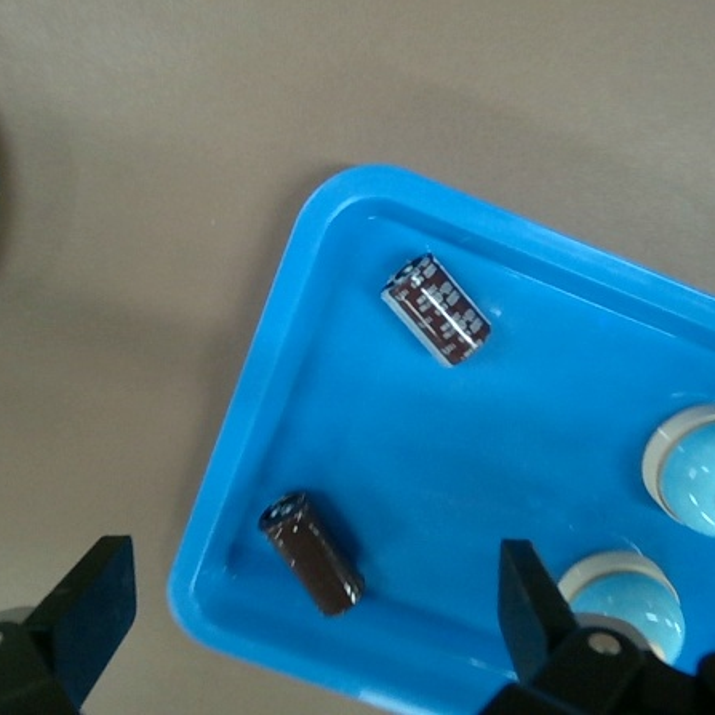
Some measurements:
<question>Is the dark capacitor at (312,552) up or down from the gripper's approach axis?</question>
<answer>down</answer>
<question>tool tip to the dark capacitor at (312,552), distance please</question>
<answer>6.2 in</answer>
